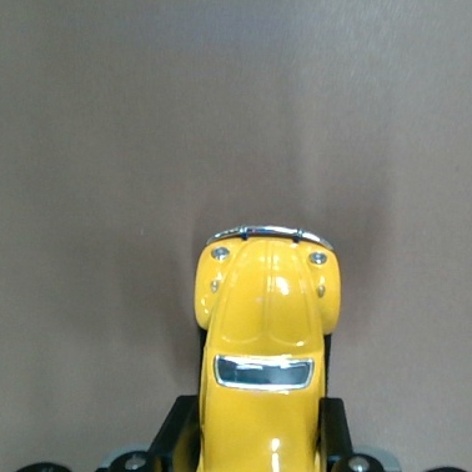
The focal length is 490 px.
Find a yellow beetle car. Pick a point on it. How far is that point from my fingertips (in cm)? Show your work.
Where the fingertips would meet: pixel (262, 425), depth ≈ 16.4 cm
Yellow beetle car: pixel (267, 287), depth ≈ 14.6 cm
Forward = object depth - fingertip depth = 14.6 - 16.4 = -1.8 cm
Right of the fingertips ≈ 0.3 cm
Down from the fingertips ≈ -4.8 cm
Total distance = sqrt(forward^2 + right^2 + down^2) = sqrt((-1.8)^2 + 0.3^2 + (-4.8)^2) = 5.1 cm
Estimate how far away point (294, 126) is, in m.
0.16
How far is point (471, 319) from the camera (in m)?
0.17
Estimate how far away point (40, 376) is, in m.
0.17
